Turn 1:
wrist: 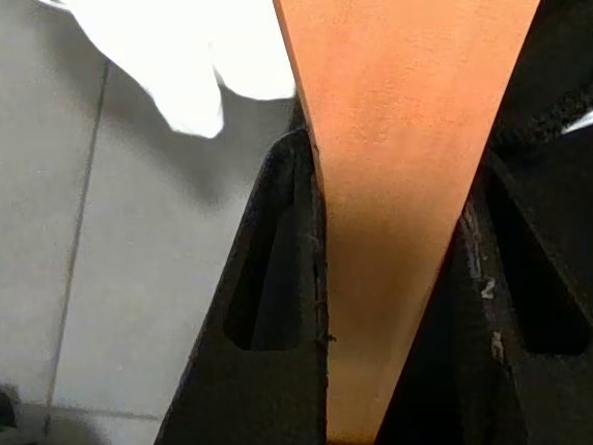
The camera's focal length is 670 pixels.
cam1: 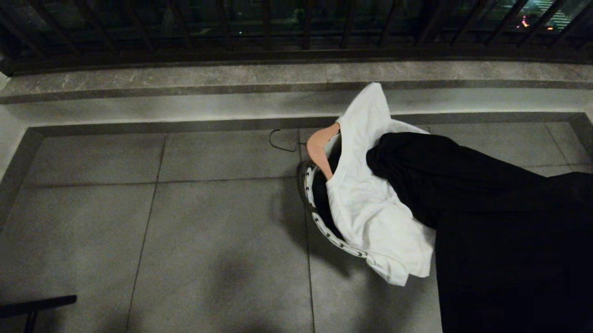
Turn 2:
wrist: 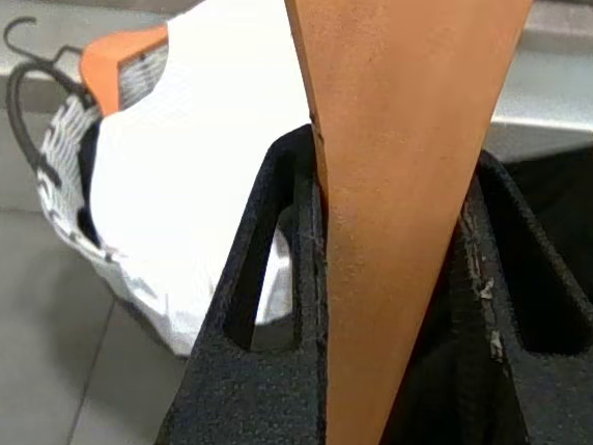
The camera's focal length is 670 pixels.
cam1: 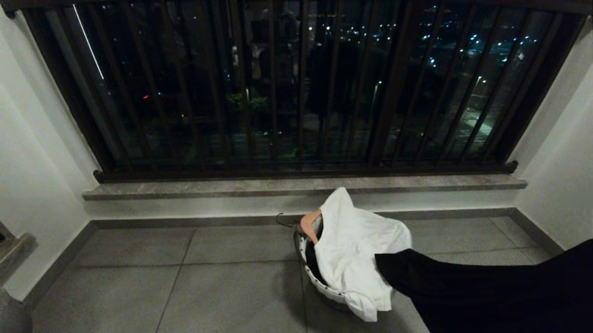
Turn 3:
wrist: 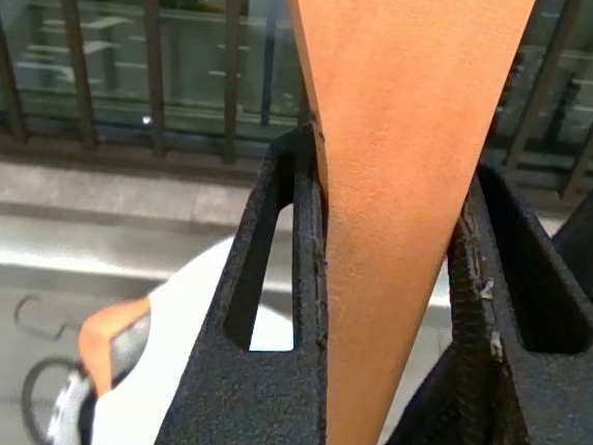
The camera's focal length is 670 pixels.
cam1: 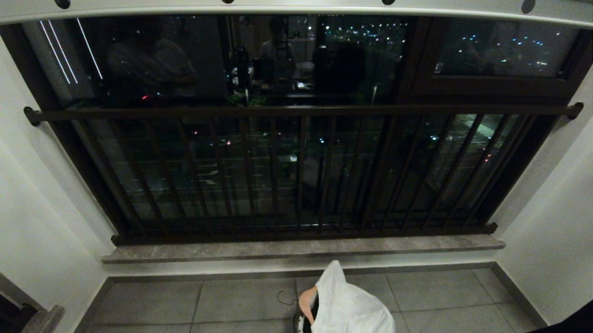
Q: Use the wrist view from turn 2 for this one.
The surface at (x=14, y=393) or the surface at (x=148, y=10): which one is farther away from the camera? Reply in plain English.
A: When the surface at (x=14, y=393) and the surface at (x=148, y=10) are compared by camera distance, the farther is the surface at (x=148, y=10).
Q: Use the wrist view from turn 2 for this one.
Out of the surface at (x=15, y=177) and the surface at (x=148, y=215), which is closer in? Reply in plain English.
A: Of the surface at (x=148, y=215) and the surface at (x=15, y=177), the one nearer the lens is the surface at (x=148, y=215).
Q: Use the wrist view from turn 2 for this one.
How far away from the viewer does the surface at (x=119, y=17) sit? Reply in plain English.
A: Along the camera's viewing axis, the surface at (x=119, y=17) is 105.5 centimetres out.
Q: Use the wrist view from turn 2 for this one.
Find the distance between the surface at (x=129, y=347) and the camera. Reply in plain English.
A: The camera sees the surface at (x=129, y=347) at a depth of 89.8 centimetres.
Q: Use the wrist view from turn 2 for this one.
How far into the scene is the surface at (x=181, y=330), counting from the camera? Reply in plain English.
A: The depth of the surface at (x=181, y=330) is 57.1 centimetres.
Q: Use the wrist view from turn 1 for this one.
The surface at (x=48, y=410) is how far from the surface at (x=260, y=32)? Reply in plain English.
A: Between the surface at (x=260, y=32) and the surface at (x=48, y=410), the distance is 45.5 centimetres.
